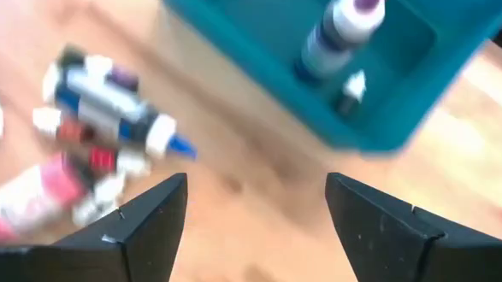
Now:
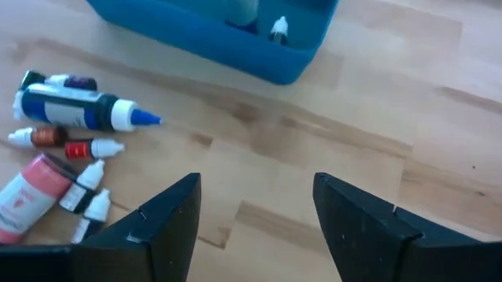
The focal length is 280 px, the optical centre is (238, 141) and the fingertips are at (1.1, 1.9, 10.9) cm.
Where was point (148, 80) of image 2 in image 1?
[194, 96]
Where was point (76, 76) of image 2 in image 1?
[120, 68]
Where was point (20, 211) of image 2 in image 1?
[24, 209]
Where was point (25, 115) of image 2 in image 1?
[55, 99]
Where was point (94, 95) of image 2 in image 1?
[135, 103]
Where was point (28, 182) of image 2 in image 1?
[42, 179]
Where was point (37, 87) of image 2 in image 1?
[76, 78]
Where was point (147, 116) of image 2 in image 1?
[184, 143]
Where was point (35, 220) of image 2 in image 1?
[39, 221]
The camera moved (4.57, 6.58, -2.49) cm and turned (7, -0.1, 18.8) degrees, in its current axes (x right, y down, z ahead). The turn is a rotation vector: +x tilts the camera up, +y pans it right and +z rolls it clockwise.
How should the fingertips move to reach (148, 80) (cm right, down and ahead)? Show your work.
Same point in image 1: (194, 96)
Lens distortion: small
With the camera's turn undone = (194, 96) rotated by (-7, 0.1, -18.8) degrees = (188, 146)
Disparity in y = 146 - 80 = 66 px
Pixels from centre = 146 - 141 = 5 px
Depth = (focal length * move down - pixels from centre * move ahead) / disparity = (280 * 6.58 - 5 * (-2.49)) / 66 = (1842.4 - (-12.45)) / 66 = 1854.85 / 66 = 28.1 cm
Right of the camera = (x - centre x) * depth / focal length = (148 - 238) * 28.1 / 280 = -9.0 cm
Down from the camera = (y - centre y) * depth / focal length = (80 - 141) * 28.1 / 280 = -6.1 cm
Offset = (right, down, depth) - fingertips = (-9.0, -6.1, 28.1) - (1.1, 1.9, 10.9) = (-10.1, -8.0, 17.2) cm
Between the fingers? no
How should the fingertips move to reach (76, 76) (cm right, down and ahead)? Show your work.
Same point in image 1: (120, 68)
Lens distortion: small
With the camera's turn undone = (120, 68) rotated by (-7, 0.1, -18.8) degrees = (111, 144)
Disparity in y = 144 - 76 = 68 px
Pixels from centre = 144 - 141 = 3 px
Depth = (focal length * move down - pixels from centre * move ahead) / disparity = (280 * 6.58 - 3 * (-2.49)) / 68 = (1842.4 - (-7.47)) / 68 = 1849.87 / 68 = 27.2 cm
Right of the camera: about -15.9 cm
Down from the camera: about -6.3 cm
Offset = (right, down, depth) - fingertips = (-15.9, -6.3, 27.2) - (1.1, 1.9, 10.9) = (-17.0, -8.2, 16.3) cm
Between the fingers? no
